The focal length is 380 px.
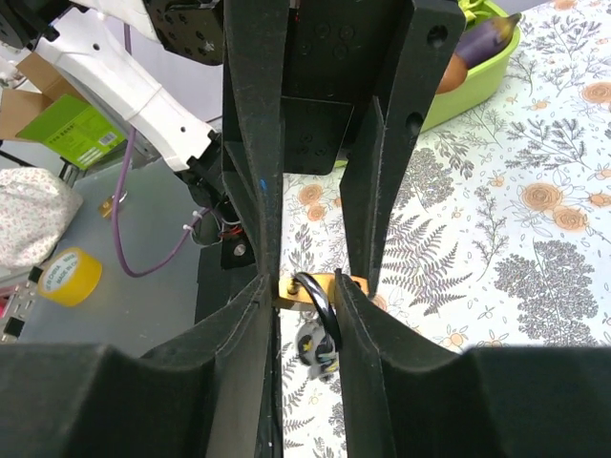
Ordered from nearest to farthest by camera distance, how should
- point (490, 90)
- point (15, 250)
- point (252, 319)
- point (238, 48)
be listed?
point (252, 319) → point (238, 48) → point (490, 90) → point (15, 250)

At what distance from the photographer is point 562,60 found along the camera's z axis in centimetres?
53.3

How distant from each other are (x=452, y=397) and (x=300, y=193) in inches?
21.90

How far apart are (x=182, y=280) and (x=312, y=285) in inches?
18.96

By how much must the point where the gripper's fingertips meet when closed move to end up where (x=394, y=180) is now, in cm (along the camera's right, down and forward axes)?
(3.9, -4.1, 0.9)

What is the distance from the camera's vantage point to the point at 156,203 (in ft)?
2.39

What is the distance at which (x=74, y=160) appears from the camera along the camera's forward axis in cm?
86.9

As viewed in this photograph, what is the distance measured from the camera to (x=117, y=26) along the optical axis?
62.8cm

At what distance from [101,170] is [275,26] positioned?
912 millimetres

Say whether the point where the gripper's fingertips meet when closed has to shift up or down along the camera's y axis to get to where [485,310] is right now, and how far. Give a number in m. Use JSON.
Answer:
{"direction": "down", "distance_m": 0.061}

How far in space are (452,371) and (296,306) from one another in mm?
125

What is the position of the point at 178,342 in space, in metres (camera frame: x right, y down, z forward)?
(-0.027, 0.023, 0.080)

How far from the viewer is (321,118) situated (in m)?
0.18

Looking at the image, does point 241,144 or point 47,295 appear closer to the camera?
point 241,144

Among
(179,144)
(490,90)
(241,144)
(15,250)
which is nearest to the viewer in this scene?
(241,144)

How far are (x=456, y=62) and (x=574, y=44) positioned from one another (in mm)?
230

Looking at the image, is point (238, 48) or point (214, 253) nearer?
point (238, 48)

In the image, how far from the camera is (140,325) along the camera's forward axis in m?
0.56

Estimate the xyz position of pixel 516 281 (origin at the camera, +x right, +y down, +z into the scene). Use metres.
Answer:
(0.221, 0.050, 0.389)

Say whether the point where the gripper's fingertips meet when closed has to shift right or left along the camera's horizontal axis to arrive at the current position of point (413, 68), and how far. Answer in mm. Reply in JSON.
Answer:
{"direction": "right", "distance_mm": 43}

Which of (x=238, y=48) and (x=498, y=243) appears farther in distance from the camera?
(x=498, y=243)

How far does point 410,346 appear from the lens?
0.251 ft

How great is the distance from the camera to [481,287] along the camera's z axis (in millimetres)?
399

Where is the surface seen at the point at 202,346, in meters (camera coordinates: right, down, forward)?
(-0.021, 0.023, 0.076)

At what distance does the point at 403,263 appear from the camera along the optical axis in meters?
0.45

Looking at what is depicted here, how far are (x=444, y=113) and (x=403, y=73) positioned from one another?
1.406 feet

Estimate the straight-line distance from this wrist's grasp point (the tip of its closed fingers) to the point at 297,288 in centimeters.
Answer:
0.5
